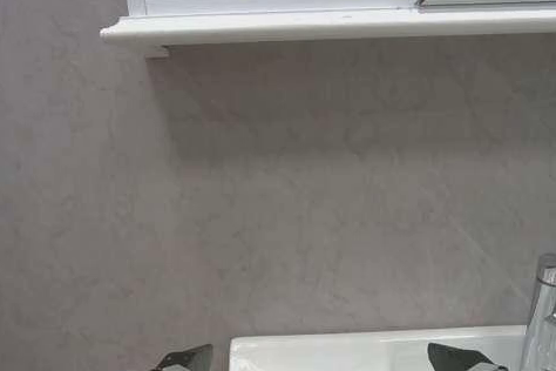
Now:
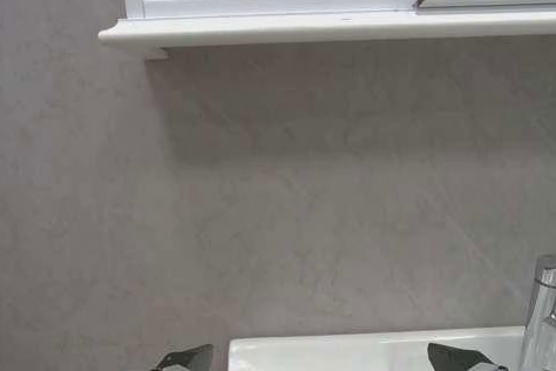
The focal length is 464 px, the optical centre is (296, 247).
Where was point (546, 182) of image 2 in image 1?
[547, 181]
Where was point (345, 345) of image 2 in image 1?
[346, 344]
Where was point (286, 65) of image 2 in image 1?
[288, 63]
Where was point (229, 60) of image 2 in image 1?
[230, 58]
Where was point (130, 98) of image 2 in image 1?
[132, 96]
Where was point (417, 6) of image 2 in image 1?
[419, 4]
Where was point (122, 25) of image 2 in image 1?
[124, 23]
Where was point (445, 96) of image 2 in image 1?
[446, 95]
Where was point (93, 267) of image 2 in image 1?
[94, 265]
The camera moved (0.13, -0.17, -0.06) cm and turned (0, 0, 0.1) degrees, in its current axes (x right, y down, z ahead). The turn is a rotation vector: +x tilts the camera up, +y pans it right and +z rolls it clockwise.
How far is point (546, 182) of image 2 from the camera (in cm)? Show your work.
Same point in image 1: (547, 181)
Lens distortion: small
Without the rotation = (547, 181) rotated by (0, 0, -0.1) degrees = (547, 181)
Shift in x = 547 - 546 = 1 px, too small to triangulate
Depth ≈ 58.9 cm
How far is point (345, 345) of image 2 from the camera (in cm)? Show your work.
Same point in image 1: (346, 344)
Lens distortion: small
Without the rotation = (346, 344) rotated by (0, 0, -0.1) degrees = (346, 344)
Shift in x = 346 - 345 = 1 px, too small to triangulate
Depth ≈ 62.7 cm
